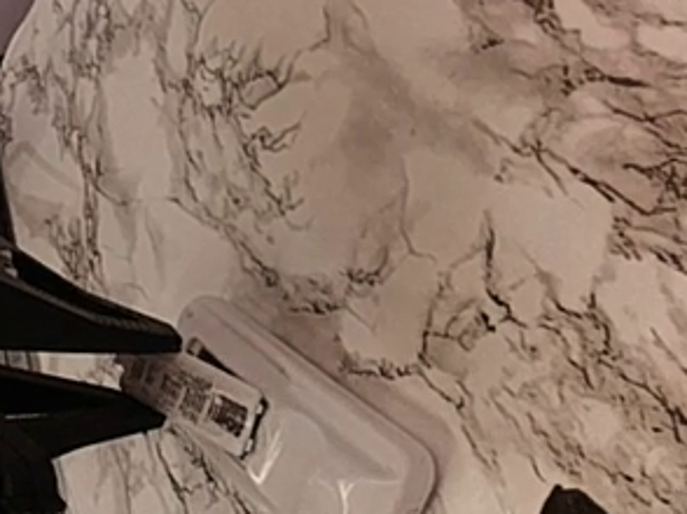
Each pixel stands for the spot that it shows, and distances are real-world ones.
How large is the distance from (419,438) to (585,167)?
89 millimetres

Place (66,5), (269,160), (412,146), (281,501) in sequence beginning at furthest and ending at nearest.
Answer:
(66,5) > (269,160) > (412,146) > (281,501)

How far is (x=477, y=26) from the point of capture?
0.804ft

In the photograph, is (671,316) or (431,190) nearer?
(671,316)

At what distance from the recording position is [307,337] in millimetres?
276

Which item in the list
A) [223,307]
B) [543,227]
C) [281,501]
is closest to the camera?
[543,227]

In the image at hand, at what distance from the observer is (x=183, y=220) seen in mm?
355

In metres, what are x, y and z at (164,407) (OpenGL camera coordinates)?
(-0.059, -0.051, -0.263)

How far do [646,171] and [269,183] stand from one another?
6.27 inches

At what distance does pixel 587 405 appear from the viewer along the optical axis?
193mm

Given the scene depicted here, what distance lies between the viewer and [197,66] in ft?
1.236

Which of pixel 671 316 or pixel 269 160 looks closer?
pixel 671 316

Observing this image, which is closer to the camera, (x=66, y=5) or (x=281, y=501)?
(x=281, y=501)

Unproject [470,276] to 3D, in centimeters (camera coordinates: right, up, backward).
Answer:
(3.6, -0.6, -22.9)

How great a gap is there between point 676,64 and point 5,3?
64.8 centimetres

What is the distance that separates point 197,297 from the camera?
0.999 ft

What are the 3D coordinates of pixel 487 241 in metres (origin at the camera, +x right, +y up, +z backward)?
(0.041, 0.004, -0.227)

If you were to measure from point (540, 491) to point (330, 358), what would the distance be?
9.2cm

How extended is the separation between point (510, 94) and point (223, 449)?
142 millimetres

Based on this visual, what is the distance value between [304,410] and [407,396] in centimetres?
3.1

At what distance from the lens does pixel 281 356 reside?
262 millimetres

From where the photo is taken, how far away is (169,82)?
39.5cm

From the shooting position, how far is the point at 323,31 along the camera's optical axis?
30.6 cm
